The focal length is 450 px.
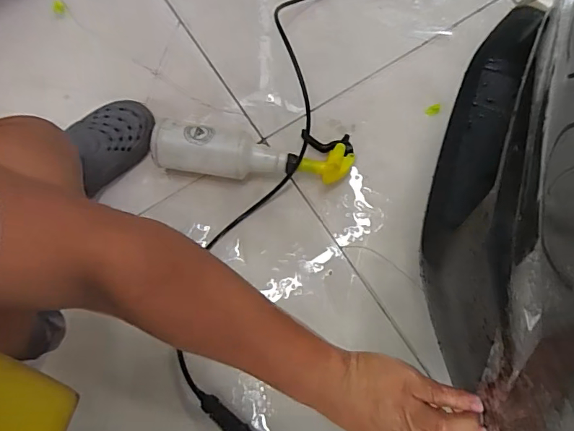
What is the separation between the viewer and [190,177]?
2.740 ft

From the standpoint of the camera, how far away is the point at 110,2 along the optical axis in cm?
96.0

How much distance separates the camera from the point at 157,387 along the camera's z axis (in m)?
0.73

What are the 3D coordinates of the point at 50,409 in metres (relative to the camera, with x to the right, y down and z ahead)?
(-0.081, 0.067, 0.161)

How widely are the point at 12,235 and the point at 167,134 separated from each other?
50.7cm

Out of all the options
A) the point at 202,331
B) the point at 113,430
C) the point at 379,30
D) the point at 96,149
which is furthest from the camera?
the point at 379,30

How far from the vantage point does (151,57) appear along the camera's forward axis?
0.91 metres

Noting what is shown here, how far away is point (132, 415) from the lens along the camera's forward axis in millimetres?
713

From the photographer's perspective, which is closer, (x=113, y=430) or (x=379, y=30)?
(x=113, y=430)

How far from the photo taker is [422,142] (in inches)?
32.23

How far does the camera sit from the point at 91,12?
3.133 feet

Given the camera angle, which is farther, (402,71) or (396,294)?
(402,71)

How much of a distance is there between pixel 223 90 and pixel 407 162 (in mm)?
382

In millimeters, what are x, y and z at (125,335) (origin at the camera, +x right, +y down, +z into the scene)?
(-255, 191, 734)

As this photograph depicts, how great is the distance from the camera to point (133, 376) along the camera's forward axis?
726 millimetres

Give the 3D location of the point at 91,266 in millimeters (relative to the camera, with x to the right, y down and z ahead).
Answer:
(-131, 34, 313)

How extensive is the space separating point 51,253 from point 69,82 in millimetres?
680

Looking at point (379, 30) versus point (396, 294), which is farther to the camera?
point (379, 30)

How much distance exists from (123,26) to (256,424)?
80.4cm

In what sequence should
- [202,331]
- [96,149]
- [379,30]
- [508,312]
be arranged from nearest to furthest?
[508,312], [202,331], [96,149], [379,30]

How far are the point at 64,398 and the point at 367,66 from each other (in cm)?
83.9

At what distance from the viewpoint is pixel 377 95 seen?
0.87 m

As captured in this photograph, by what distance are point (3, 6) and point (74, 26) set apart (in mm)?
127
